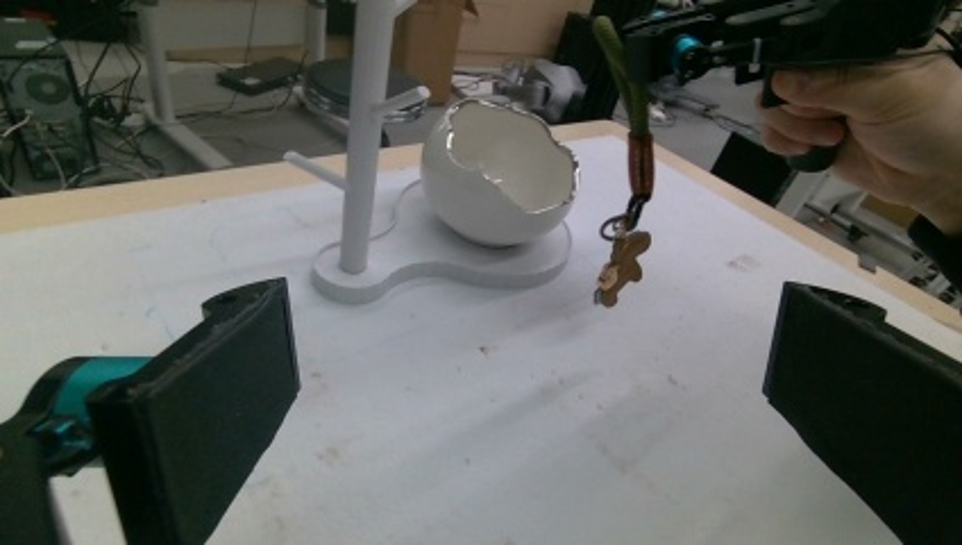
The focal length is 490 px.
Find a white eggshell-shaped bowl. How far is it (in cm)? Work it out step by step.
Location: (488, 210)
Endpoints: (426, 139), (568, 210)
Size in the image = √((568 - 426)² + (210 - 139)²) = 159 px
Physical size ≈ 12.8 cm
Depth = focal length × physical size / size in the image = 490 × 12.8 / 159 = 39.4 cm
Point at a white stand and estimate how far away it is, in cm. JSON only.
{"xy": [423, 250], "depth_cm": 40.7}
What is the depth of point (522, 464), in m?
0.29
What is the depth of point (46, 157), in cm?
134.7
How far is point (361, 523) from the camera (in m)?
0.24
